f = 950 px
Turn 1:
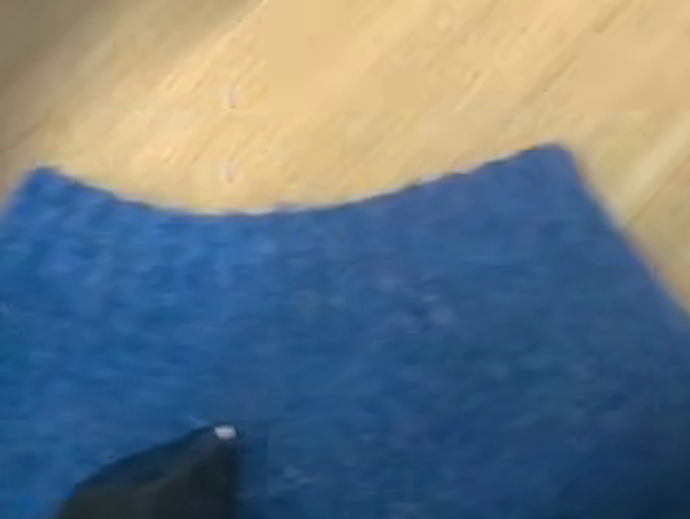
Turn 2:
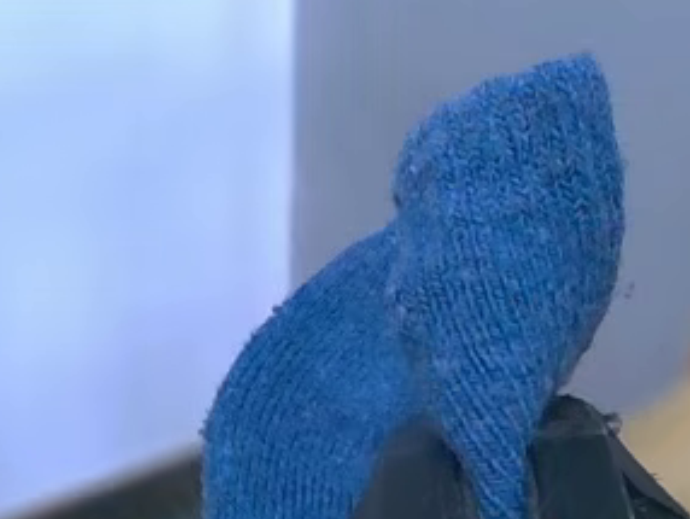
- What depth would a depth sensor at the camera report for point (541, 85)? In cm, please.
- about 10.3 cm
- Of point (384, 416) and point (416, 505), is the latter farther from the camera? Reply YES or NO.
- NO
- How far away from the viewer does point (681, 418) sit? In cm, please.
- about 35.3 cm
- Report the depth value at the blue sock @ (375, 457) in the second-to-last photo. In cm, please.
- about 10.4 cm
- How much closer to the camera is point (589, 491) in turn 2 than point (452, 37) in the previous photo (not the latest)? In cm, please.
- 6.9 cm
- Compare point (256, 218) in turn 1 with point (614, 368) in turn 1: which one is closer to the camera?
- point (614, 368) in turn 1
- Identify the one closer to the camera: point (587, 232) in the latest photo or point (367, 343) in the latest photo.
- point (587, 232) in the latest photo
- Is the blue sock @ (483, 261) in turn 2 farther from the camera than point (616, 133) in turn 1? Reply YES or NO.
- NO
